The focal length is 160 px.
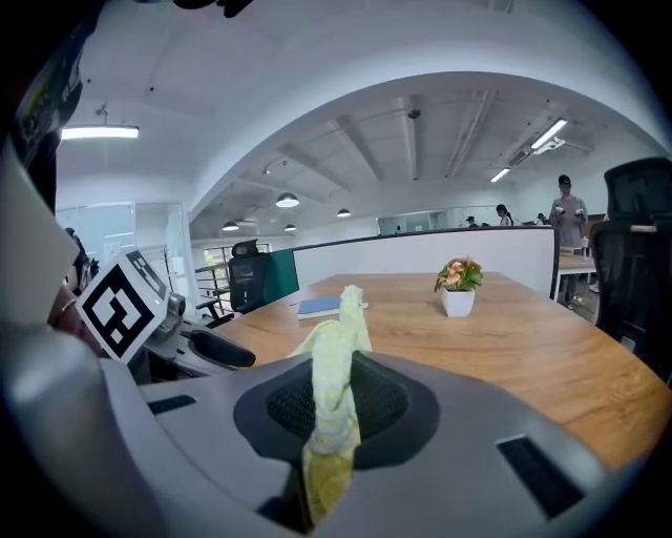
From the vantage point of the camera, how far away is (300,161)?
3390 millimetres

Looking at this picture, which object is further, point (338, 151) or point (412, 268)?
point (338, 151)

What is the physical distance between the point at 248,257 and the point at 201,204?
2.232 metres

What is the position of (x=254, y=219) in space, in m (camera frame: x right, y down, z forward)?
(-3.145, -1.995, 5.344)

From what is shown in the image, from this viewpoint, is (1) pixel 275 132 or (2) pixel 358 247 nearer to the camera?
(2) pixel 358 247

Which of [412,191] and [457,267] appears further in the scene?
[412,191]

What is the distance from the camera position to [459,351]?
0.221 m

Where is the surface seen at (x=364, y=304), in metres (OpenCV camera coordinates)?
(0.077, 0.095, 0.469)

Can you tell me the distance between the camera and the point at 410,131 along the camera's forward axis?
2.733 metres

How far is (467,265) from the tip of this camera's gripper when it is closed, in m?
0.374

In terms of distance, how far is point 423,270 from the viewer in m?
0.862

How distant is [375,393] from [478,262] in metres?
0.989

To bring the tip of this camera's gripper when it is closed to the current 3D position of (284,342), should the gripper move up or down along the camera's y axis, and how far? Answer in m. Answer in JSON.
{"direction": "down", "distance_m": 0.102}

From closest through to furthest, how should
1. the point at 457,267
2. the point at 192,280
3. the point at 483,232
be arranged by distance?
the point at 457,267
the point at 483,232
the point at 192,280

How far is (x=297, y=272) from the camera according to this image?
4.317ft

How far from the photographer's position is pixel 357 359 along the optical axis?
0.271 ft

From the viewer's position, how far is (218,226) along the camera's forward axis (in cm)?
454.3

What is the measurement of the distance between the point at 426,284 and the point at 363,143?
4175 millimetres

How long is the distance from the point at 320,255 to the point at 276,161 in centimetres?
344.3

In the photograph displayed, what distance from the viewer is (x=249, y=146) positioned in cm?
141.8

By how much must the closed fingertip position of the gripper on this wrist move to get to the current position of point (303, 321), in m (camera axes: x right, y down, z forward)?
(-0.091, 0.082, 0.320)

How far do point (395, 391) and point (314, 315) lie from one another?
401 mm

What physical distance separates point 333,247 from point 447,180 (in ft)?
19.086

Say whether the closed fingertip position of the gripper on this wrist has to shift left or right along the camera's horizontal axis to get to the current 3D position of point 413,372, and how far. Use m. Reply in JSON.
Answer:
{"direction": "right", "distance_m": 0.044}

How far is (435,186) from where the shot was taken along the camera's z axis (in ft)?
15.155

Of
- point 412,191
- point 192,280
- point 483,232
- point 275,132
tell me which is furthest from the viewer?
point 412,191

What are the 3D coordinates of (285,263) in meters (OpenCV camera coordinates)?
(-0.494, -0.086, 1.405)
